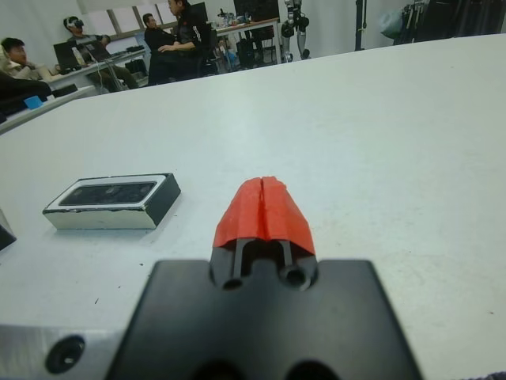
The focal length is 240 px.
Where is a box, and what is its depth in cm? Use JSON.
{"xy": [115, 207], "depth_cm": 17.9}
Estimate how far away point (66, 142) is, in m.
0.425
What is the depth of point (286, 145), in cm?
25.9
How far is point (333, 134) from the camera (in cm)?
25.9
